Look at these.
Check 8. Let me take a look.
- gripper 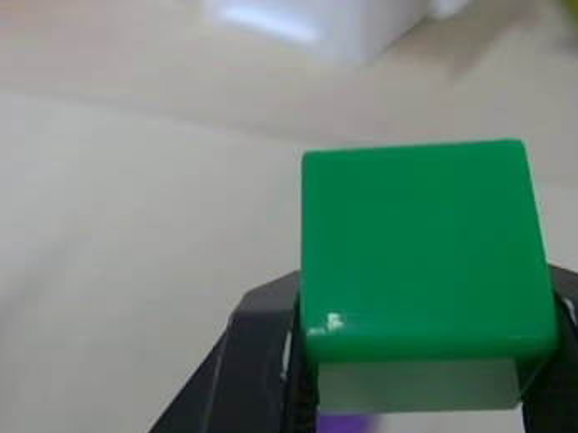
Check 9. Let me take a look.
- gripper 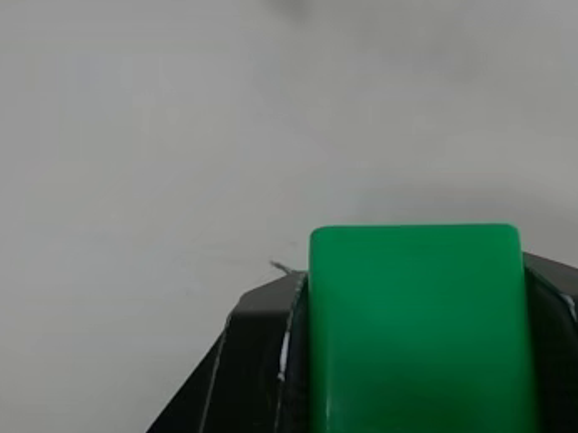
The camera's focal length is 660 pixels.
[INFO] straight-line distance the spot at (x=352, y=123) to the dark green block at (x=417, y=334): 5.6cm.
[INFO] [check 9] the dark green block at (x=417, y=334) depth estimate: 7.8cm.
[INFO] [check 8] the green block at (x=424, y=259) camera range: 7.9cm.
